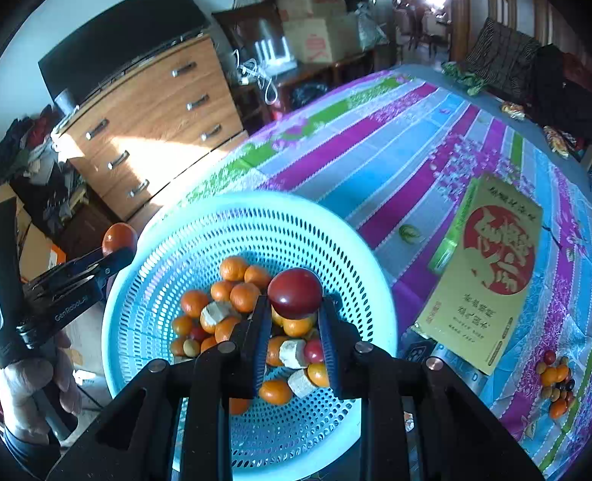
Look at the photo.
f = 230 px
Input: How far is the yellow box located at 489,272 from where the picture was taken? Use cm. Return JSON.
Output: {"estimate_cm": 19.5}
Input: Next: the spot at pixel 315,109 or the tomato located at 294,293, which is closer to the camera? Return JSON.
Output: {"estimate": "tomato located at 294,293"}
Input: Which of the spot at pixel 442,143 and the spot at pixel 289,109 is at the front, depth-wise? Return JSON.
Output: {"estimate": "spot at pixel 442,143"}
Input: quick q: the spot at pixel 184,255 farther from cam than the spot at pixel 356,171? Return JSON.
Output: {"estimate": false}
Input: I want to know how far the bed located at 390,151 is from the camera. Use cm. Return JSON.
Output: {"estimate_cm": 46.4}
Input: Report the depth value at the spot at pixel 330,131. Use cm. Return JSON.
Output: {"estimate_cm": 52.5}
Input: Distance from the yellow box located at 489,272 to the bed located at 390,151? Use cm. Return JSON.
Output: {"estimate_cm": 35.7}
